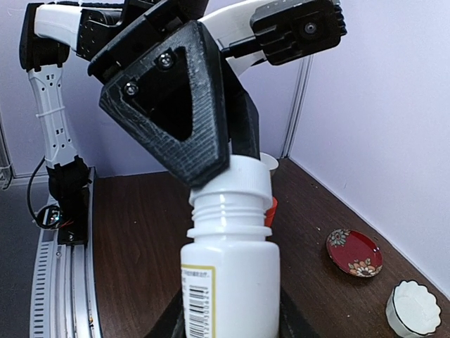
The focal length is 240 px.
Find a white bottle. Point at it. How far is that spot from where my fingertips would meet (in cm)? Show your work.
Where the fingertips would meet: at (232, 295), depth ~ 9.2 cm
White bottle: at (230, 265), depth ~ 6.0 cm
Ahead = object depth - fingertip depth = 6.0 - 9.2 = -3.2 cm
Right of the fingertips ~ -0.1 cm
Down from the fingertips ~ -2.8 cm
Straight-line distance = sqrt(ahead**2 + right**2 + down**2) = sqrt((-3.2)**2 + (-0.1)**2 + (-2.8)**2) = 4.3 cm
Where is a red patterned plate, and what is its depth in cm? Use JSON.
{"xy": [350, 249], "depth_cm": 50.4}
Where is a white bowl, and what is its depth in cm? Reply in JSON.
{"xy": [413, 311], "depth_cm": 32.5}
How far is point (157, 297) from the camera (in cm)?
35.8
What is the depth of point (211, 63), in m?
0.091
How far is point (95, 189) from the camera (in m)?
0.584
